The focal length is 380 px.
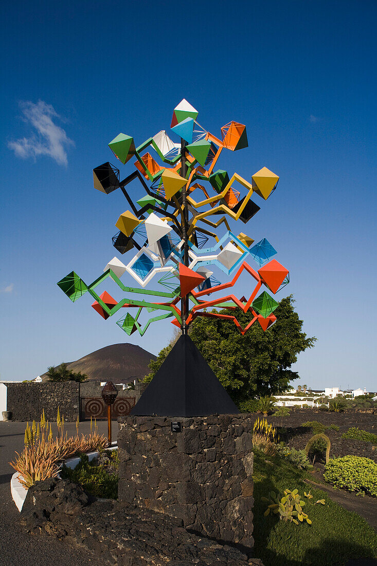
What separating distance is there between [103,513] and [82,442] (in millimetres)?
4258

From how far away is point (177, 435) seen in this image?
5203 mm

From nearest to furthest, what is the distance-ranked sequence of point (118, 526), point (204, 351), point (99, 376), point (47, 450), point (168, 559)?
point (168, 559) < point (118, 526) < point (47, 450) < point (204, 351) < point (99, 376)

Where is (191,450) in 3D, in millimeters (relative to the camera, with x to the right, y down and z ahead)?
(35, 2267, 5145)

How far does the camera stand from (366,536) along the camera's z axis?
27.2 ft

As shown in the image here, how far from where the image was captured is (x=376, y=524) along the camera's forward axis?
9.70 meters

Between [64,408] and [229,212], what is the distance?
17.8 meters

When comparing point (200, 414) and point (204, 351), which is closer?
point (200, 414)

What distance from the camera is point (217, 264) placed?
6.72 m

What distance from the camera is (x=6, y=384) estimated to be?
21.6 m

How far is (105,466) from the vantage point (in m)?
8.49

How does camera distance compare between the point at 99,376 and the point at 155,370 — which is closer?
the point at 155,370

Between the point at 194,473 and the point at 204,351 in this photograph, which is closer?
the point at 194,473

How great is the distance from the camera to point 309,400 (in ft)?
163

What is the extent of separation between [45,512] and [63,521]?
1.25 ft

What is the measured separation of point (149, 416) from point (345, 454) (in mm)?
14233

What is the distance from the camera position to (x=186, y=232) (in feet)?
23.6

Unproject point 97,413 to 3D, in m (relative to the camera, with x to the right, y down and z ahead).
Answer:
(-5.04, 7.24, 21.02)

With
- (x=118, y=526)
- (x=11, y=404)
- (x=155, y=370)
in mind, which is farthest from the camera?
(x=155, y=370)

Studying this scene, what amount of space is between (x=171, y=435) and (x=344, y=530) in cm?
586

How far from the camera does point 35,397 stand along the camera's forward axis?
2133 centimetres

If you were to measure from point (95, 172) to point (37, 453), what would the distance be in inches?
202

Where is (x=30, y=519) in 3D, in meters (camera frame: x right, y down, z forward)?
(-2.21, 3.30, 5.31)
